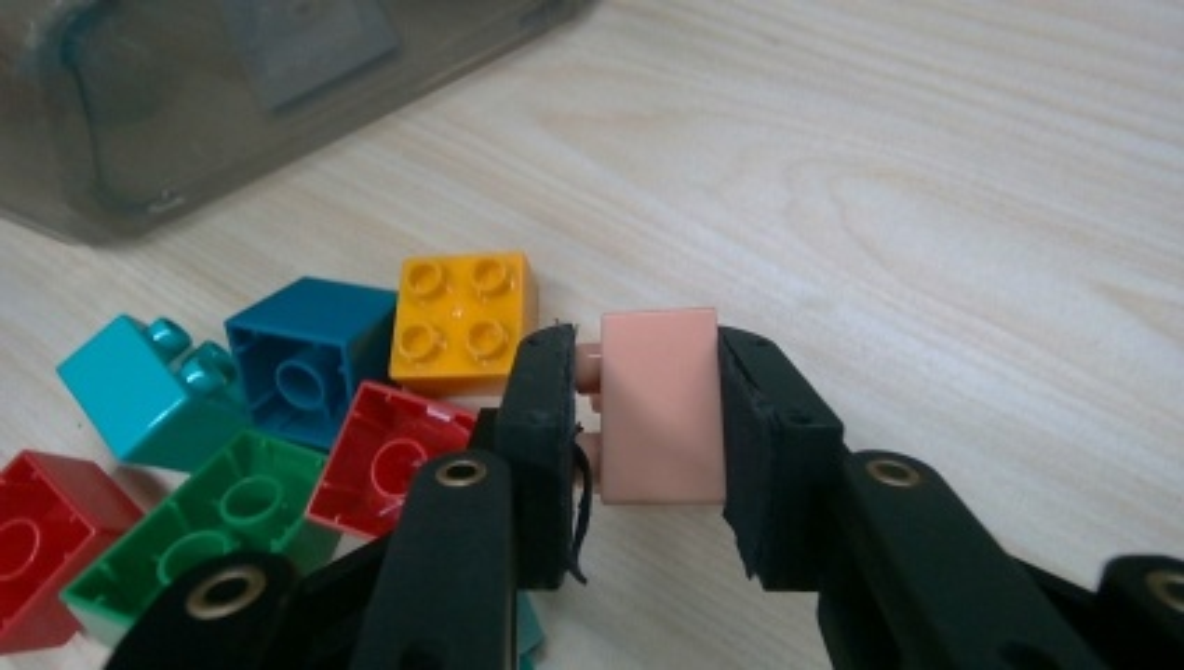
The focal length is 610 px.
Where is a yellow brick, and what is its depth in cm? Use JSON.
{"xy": [462, 322], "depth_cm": 14.4}
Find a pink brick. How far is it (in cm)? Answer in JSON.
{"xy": [663, 406], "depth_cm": 9.5}
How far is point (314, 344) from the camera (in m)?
0.145
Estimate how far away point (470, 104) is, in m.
0.192
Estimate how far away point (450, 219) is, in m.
0.178
